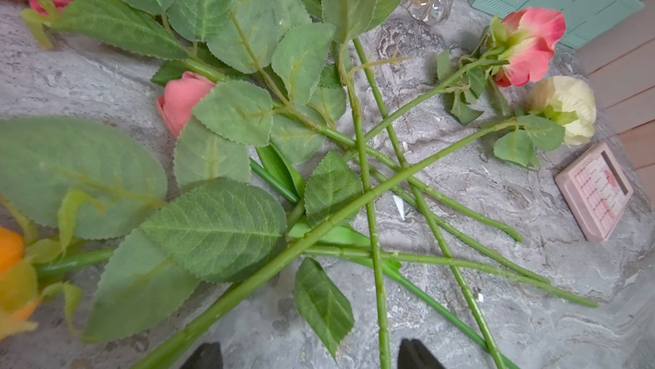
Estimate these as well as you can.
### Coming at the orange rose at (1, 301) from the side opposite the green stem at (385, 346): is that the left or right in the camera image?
Left

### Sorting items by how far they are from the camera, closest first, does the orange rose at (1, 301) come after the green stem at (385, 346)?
No

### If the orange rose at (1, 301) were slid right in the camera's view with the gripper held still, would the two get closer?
Yes

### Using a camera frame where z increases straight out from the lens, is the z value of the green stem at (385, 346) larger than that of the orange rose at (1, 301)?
Yes

